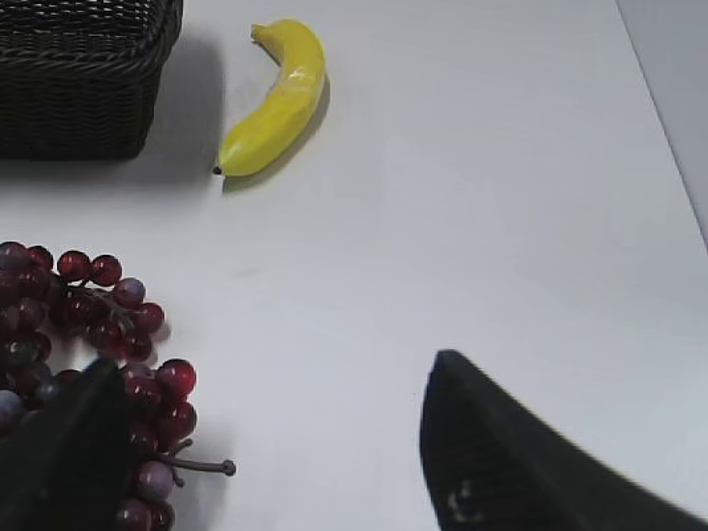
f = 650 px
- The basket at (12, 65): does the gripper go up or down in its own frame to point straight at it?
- up
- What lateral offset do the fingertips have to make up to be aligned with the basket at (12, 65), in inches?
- left 5.6 inches
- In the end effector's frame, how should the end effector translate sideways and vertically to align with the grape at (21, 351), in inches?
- left 4.8 inches, down 3.6 inches
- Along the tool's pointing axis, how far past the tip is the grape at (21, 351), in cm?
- about 17.7 centimetres
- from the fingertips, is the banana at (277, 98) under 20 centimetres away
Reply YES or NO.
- NO
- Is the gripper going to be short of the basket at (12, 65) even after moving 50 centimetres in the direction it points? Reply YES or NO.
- NO
